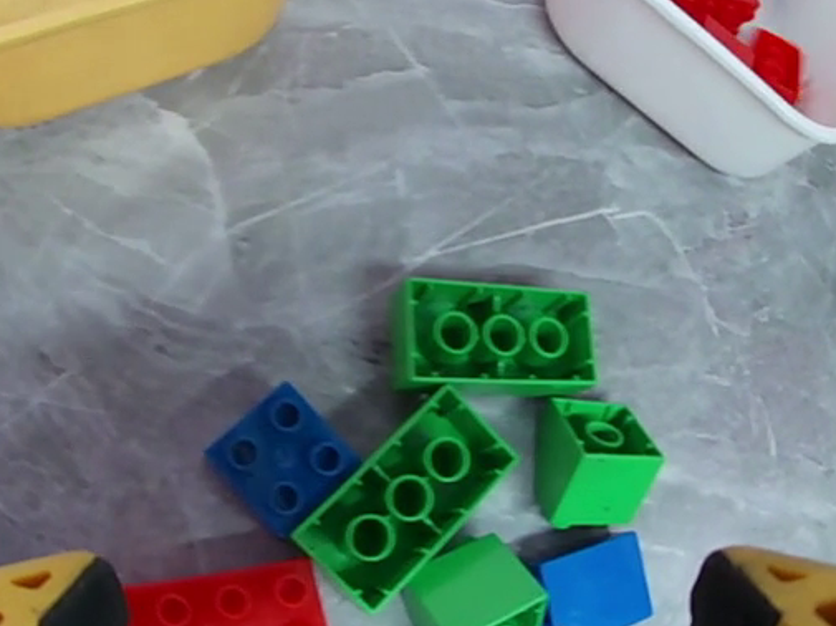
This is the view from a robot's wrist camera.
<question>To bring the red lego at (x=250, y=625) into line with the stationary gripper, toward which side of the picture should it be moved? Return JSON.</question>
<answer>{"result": "right"}</answer>
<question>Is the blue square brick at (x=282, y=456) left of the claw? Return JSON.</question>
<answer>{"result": true}</answer>
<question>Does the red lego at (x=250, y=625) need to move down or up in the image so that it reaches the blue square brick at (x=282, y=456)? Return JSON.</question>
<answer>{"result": "up"}</answer>
